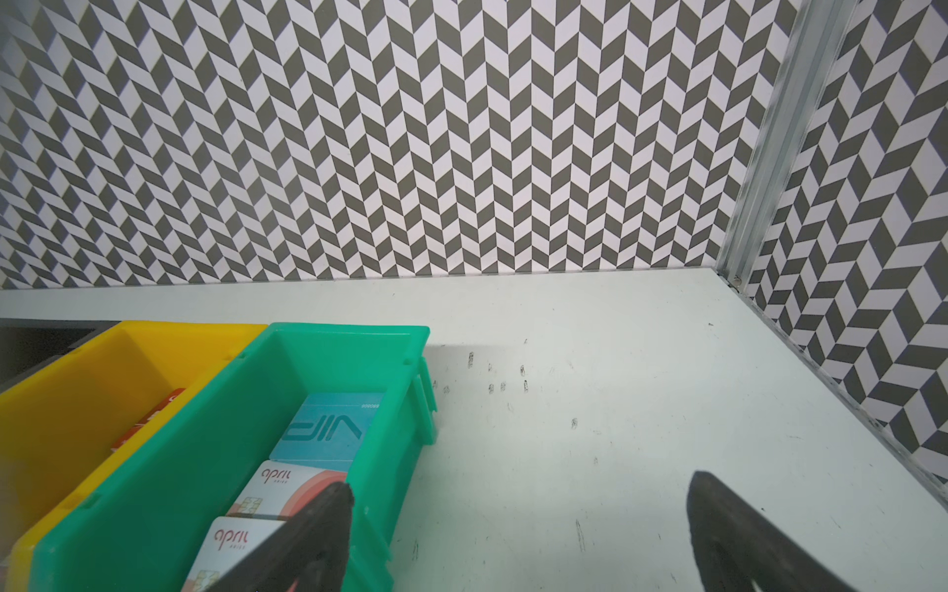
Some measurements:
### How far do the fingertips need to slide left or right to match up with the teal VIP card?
11.9 cm left

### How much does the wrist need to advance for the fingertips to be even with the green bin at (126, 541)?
2.3 cm

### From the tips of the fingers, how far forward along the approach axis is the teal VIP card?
10.7 cm

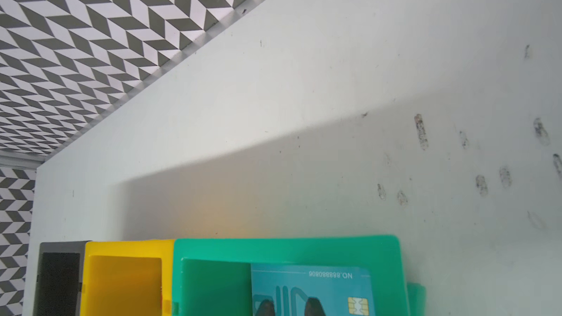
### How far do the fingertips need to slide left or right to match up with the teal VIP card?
0.7 cm right

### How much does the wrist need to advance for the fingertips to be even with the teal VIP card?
5.0 cm

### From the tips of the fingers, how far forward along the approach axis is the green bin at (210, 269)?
4.1 cm

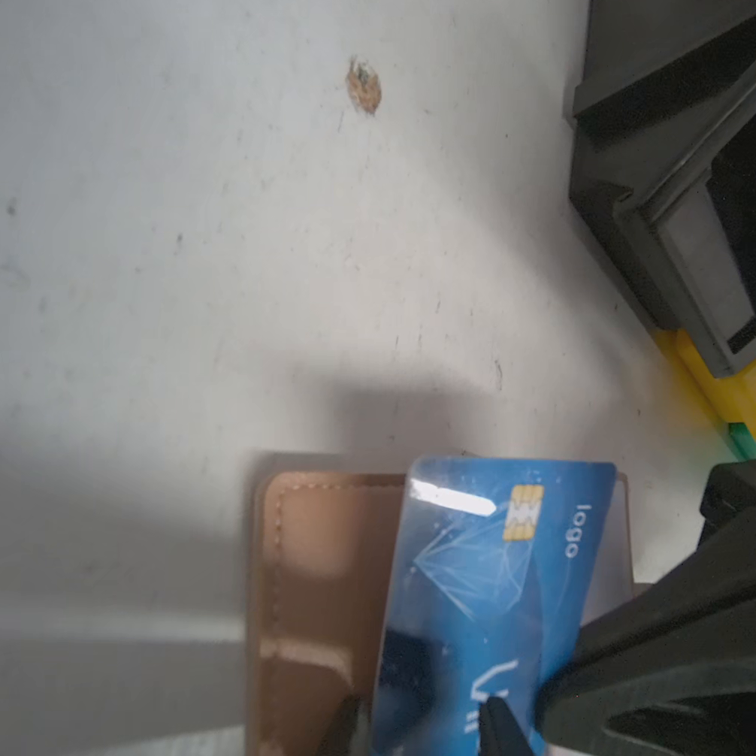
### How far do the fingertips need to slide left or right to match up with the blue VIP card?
2.0 cm right

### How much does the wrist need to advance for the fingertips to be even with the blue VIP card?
1.7 cm

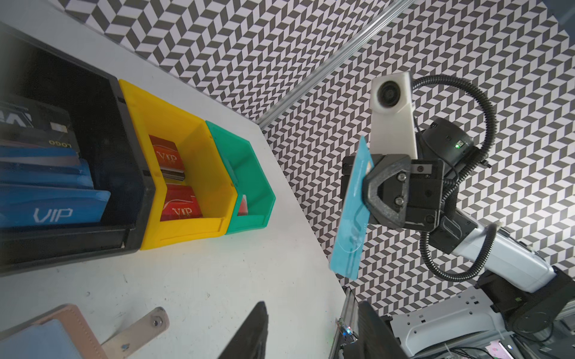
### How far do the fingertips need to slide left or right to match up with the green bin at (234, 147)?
15.1 cm left

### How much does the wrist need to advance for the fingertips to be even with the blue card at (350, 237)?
4.8 cm

